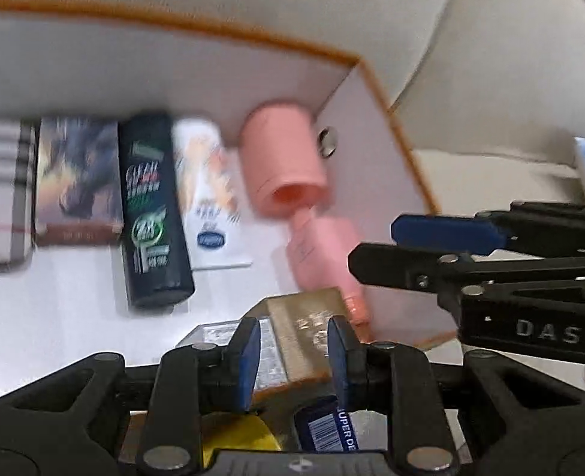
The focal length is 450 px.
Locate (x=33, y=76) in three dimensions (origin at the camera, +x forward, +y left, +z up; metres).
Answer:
(0.228, 0.158, 0.096)

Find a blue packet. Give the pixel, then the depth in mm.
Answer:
[328,428], 272 mm

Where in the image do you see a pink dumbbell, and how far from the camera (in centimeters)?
(291, 179), 31.0 centimeters

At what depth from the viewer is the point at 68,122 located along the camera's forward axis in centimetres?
26.5

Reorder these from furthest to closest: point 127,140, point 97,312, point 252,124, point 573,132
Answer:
point 573,132
point 252,124
point 127,140
point 97,312

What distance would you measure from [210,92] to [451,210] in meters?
0.306

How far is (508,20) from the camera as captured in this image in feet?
1.423

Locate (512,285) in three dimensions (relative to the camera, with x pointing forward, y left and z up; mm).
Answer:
(134, -71, -16)

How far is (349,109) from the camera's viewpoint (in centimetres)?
33.0

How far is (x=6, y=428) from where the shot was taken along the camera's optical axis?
0.193ft

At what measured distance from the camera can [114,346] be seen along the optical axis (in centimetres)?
24.3

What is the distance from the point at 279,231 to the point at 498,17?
1.154 ft

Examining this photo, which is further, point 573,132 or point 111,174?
point 573,132

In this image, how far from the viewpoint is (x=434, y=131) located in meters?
0.530

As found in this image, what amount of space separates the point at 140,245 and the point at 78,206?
4.5cm

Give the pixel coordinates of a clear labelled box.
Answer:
(213, 337)

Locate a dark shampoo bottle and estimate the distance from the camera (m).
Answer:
[153, 215], 0.260 m

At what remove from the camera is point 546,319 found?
0.380ft

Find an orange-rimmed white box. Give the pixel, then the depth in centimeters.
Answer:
[154, 15], 22.6 centimeters

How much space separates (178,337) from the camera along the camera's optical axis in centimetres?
26.6

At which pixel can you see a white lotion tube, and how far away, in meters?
(208, 197), 0.303 meters

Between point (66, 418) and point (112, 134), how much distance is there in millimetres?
250

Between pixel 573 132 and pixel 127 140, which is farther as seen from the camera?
pixel 573 132
